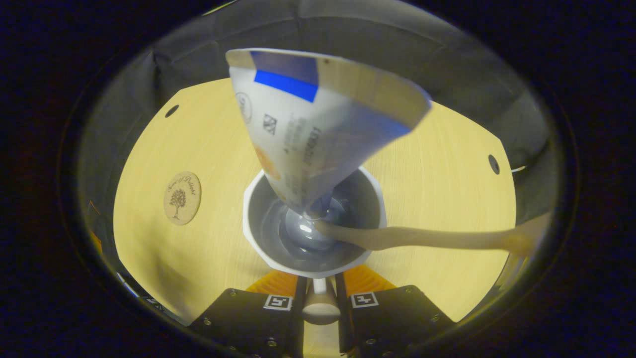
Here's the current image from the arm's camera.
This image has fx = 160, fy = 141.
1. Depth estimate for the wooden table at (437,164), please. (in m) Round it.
0.23 m
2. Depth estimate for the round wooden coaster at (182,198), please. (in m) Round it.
0.22 m
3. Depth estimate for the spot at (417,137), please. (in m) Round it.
0.25 m
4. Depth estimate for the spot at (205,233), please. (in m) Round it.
0.20 m
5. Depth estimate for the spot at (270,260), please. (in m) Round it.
0.09 m
